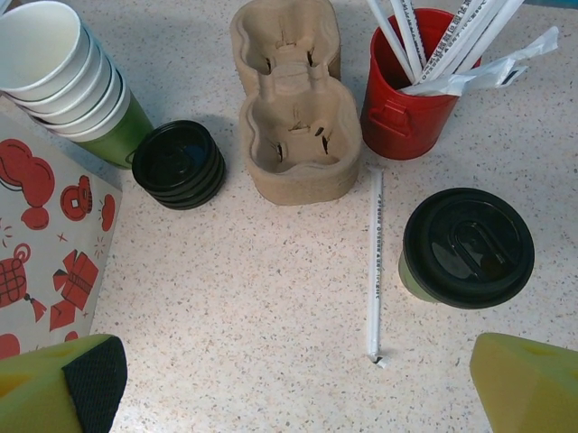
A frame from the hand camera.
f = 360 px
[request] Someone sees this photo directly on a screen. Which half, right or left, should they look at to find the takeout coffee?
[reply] Right.
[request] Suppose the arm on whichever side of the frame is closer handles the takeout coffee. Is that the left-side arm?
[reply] No.
